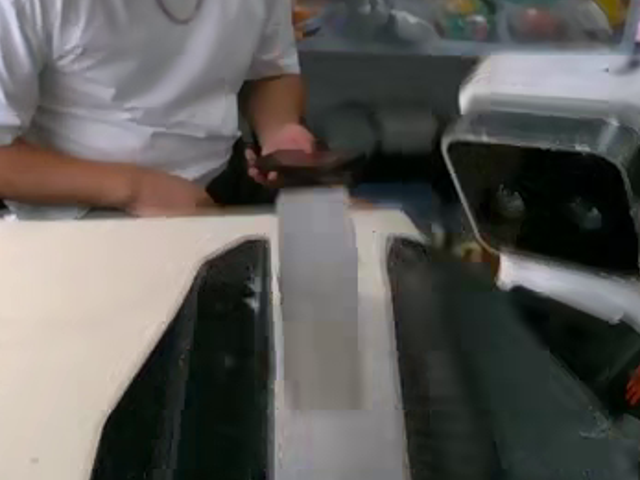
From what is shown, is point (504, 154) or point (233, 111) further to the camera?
point (233, 111)

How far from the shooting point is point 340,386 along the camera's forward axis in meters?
0.098

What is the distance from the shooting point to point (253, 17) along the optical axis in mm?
994

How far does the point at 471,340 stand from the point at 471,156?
89mm

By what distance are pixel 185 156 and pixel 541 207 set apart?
0.858m

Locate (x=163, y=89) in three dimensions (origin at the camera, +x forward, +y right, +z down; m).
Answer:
(0.920, -0.203, -0.194)

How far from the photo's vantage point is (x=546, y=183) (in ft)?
0.506

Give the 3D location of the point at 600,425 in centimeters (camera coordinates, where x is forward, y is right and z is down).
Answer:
(6.9, 2.5, 1.7)

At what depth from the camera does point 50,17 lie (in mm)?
800

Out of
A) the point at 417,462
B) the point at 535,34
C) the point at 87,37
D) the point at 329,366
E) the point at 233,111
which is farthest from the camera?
the point at 535,34

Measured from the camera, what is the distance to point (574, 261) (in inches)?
6.60

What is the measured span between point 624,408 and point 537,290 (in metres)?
0.032

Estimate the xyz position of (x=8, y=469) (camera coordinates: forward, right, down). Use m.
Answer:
(0.362, -0.159, 0.118)

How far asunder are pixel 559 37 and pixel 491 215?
58.64 inches

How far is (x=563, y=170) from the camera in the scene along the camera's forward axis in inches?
5.88

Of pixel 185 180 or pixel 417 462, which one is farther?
pixel 185 180

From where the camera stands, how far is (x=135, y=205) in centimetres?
87.8

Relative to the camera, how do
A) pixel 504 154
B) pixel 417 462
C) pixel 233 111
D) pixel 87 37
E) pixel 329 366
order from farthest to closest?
pixel 233 111 > pixel 87 37 > pixel 504 154 > pixel 329 366 > pixel 417 462

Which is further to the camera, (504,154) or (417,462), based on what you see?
(504,154)

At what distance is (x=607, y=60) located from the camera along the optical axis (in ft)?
0.527

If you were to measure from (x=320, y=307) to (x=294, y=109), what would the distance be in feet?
3.326

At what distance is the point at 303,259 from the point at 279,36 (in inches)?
41.25

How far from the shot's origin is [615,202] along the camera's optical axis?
0.489ft
